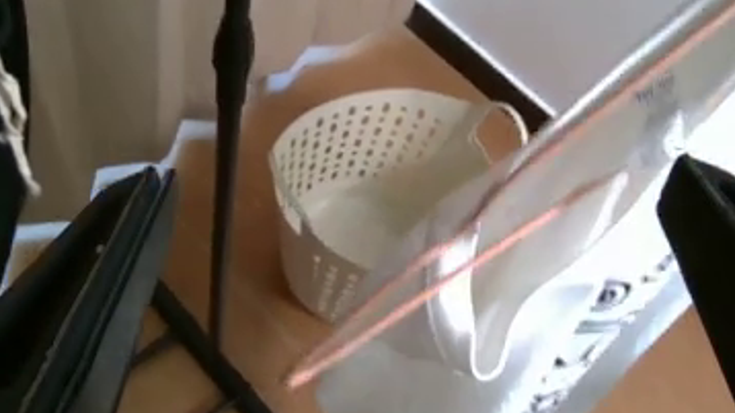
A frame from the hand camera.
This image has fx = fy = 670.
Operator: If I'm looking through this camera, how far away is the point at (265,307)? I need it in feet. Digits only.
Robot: 4.2
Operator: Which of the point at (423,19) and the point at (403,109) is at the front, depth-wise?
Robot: point at (403,109)
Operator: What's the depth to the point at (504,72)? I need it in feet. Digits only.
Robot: 5.3
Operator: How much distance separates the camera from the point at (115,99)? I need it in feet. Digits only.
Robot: 3.8
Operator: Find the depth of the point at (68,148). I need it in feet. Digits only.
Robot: 3.8
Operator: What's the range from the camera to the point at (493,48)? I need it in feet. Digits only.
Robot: 5.3
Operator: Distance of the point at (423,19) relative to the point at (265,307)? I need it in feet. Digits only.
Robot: 2.9
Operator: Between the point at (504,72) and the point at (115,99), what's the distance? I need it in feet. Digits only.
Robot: 2.9
